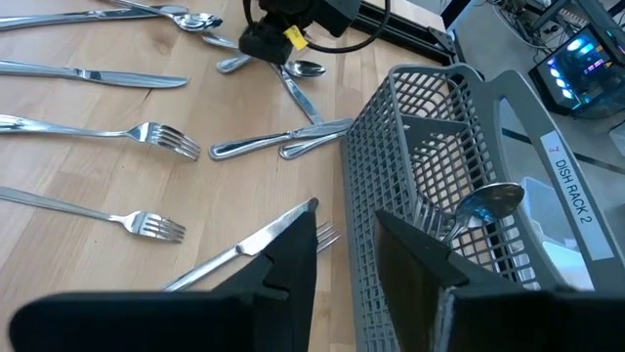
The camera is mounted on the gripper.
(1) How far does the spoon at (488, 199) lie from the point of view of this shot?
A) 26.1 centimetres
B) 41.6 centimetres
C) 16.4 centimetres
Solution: A
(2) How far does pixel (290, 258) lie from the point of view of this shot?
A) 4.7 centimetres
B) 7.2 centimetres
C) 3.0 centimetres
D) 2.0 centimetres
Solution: B
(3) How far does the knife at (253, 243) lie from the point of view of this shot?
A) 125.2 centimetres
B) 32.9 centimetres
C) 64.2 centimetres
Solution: B
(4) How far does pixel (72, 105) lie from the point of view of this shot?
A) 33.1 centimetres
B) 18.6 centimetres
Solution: A
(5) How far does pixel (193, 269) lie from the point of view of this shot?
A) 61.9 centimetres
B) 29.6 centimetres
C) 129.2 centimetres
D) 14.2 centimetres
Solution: B
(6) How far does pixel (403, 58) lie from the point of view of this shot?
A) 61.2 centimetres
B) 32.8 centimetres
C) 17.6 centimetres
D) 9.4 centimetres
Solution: A
